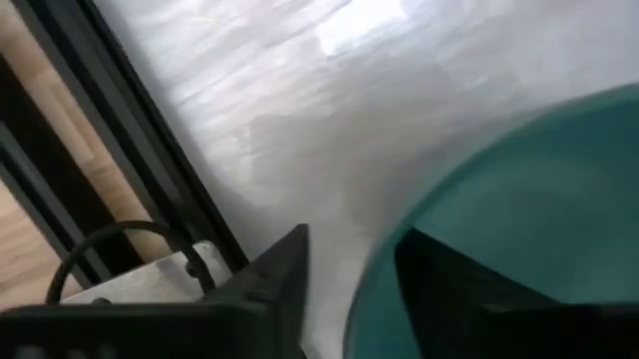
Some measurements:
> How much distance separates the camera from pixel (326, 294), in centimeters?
It's roughly 16.9 cm from the lens.
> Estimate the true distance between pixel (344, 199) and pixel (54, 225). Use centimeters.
Approximately 12.9 cm.
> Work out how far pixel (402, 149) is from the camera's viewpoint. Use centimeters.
Around 14.9 cm.
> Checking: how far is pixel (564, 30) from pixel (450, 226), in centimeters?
roughly 9.3 cm
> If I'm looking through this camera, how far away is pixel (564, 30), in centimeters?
13.1 cm or so.
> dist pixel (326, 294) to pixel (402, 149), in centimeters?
Close to 8.4 cm.
